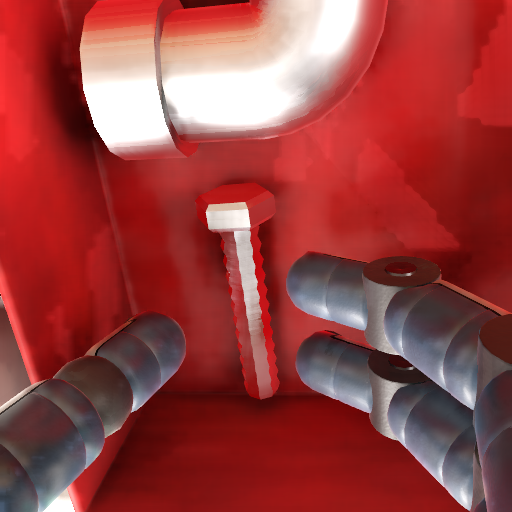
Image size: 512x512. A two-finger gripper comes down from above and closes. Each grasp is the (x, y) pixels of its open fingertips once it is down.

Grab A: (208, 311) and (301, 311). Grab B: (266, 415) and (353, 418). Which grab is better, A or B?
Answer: A

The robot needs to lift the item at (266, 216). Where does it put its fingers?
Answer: [[196, 293], [310, 293]]

